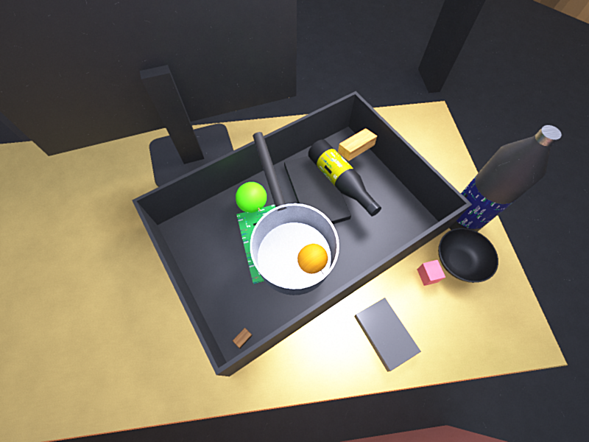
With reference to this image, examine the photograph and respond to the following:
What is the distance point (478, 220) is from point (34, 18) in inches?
35.32

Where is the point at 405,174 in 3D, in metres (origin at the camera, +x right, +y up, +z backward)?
(0.280, 0.116, -0.815)

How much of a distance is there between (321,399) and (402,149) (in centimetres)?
57.8

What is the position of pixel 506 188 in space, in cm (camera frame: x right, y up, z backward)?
(39.3, 6.1, -59.9)

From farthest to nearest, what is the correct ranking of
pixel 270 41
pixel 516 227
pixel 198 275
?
pixel 516 227 → pixel 198 275 → pixel 270 41

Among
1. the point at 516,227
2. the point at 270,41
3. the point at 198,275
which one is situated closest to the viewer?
the point at 270,41

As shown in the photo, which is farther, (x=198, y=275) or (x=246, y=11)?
(x=198, y=275)

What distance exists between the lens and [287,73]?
75.3 cm

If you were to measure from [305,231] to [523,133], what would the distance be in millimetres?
1841

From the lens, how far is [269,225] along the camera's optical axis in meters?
0.69

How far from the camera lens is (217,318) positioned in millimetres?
690

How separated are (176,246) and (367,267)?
451 millimetres

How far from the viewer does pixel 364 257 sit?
0.75 m

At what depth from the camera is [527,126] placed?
192.0cm

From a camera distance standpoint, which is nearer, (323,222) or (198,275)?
(323,222)

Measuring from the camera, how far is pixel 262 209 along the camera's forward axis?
2.621 ft

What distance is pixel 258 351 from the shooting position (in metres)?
0.59

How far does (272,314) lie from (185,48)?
22.20 inches

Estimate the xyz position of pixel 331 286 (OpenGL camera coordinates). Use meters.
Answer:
(0.083, -0.146, -0.721)

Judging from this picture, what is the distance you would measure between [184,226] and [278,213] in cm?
26.6

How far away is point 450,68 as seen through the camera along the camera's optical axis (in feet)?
6.20

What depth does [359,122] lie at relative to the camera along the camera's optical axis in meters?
0.87

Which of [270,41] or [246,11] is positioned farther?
[270,41]
